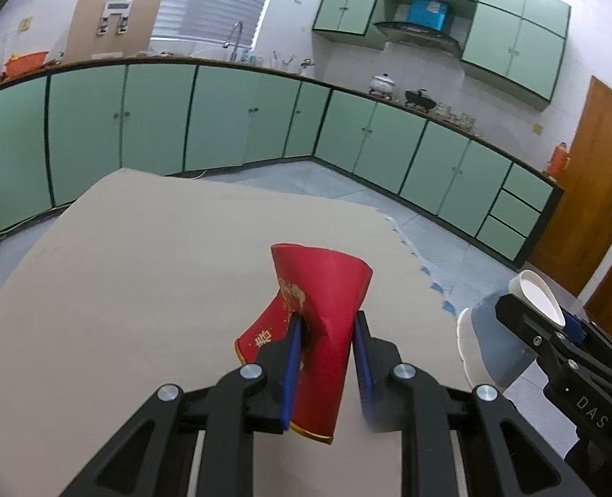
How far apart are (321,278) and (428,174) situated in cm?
214.7

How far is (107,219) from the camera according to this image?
30.3 cm

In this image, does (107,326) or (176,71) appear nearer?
(107,326)

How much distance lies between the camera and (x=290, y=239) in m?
0.364

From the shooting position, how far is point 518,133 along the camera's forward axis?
1726mm

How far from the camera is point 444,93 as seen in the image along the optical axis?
202.5 cm

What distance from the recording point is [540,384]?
793 millimetres

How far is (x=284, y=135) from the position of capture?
210.7cm

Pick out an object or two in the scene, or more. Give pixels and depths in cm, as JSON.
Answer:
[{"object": "red paper cup", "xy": [322, 301], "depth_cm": 10.7}, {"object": "beige table", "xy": [125, 283], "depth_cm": 23.3}]

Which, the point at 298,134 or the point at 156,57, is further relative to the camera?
the point at 298,134

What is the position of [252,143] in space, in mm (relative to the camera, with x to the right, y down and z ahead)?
(-405, -767, 1888)

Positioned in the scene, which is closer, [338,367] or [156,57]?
[338,367]

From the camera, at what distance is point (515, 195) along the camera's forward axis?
60.51 inches

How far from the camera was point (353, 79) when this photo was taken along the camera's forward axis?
252.7 centimetres

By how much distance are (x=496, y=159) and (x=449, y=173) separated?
0.397m

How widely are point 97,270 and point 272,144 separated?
2.014 metres

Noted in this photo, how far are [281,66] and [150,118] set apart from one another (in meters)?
1.578

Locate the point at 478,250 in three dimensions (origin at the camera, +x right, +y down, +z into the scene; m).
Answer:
(1.322, 0.011, 1.812)
